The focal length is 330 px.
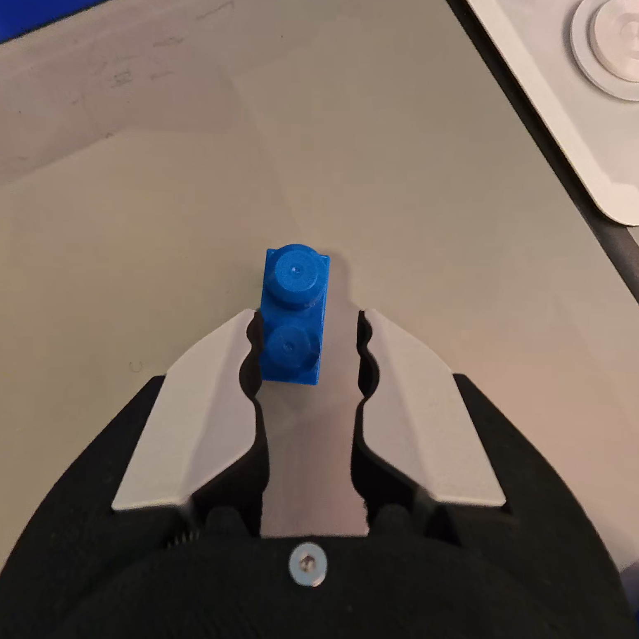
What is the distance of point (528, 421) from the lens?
202mm

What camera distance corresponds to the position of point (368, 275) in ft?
0.675

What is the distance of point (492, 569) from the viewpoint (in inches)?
1.91

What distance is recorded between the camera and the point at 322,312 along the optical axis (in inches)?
6.27

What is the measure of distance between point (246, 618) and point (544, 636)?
39 mm

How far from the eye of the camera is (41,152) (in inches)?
7.72

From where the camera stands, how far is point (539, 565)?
5.3 centimetres

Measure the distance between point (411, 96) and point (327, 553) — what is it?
10.27 inches

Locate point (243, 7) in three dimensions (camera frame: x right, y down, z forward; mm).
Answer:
(-49, -201, 224)

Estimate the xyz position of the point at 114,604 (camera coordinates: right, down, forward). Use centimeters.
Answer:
(-2.8, 4.0, 4.4)

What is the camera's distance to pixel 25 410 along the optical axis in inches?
6.86

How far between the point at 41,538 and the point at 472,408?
92 mm

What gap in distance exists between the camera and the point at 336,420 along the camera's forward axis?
19.1 cm

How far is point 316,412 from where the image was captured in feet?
0.624

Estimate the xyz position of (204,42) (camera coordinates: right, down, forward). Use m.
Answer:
(-0.073, -0.174, 0.217)

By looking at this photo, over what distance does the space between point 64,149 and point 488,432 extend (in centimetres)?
25.7

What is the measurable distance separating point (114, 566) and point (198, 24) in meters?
0.285
